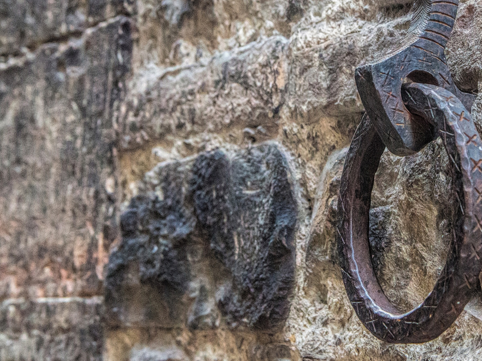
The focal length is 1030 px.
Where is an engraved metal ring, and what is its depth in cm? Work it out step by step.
Pixel: (462, 221)
Edges: (400, 341), (435, 88)
Size in the image = √((435 - 400)² + (341 - 88)²) = 255 px
True size ≈ 13.8 cm
Depth = focal length × true size / size in the image = 1030 × 13.8 / 255 = 55.7 cm
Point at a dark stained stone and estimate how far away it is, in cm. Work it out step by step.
Pixel: (250, 229)
Edges: (237, 154), (266, 330)
Size in the image = √((266 - 237)² + (330 - 154)²) = 178 px
True size ≈ 12.4 cm
Depth = focal length × true size / size in the image = 1030 × 12.4 / 178 = 71.8 cm
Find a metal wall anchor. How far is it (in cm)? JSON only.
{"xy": [412, 112], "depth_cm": 58.5}
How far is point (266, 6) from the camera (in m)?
0.757
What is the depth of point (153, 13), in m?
0.857
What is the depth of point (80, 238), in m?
0.859
